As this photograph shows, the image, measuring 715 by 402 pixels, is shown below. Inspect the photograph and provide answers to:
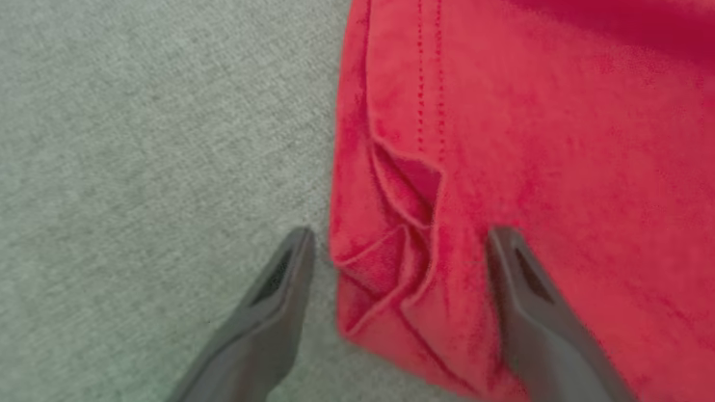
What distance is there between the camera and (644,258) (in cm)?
10.4

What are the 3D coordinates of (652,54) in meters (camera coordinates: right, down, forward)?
(0.084, -0.042, 0.126)

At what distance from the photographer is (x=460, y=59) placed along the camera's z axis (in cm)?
12.9

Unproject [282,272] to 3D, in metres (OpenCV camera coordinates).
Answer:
(-0.014, 0.014, 0.091)

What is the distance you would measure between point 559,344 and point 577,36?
10.2 centimetres

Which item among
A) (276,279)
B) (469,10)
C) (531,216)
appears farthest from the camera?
(469,10)

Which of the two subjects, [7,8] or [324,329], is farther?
[7,8]

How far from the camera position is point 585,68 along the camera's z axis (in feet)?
0.421

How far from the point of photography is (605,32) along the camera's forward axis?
13.1 centimetres

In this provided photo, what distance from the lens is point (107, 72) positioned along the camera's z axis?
145mm

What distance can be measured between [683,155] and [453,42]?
0.227ft

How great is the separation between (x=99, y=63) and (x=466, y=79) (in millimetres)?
110

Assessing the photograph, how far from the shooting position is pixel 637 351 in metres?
0.093

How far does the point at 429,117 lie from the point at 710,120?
0.077m

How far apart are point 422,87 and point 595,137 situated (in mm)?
48

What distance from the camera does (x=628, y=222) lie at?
0.355ft

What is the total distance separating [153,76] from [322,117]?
53 millimetres

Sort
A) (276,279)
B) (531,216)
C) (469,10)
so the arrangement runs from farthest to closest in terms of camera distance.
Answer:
1. (469,10)
2. (531,216)
3. (276,279)

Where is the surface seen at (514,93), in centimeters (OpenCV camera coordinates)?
(4.3, -2.9, 12.6)

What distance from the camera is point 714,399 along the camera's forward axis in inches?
3.42

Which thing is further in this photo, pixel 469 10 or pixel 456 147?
pixel 469 10

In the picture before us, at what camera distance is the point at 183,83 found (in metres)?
0.141

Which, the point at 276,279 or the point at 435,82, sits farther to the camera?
the point at 435,82
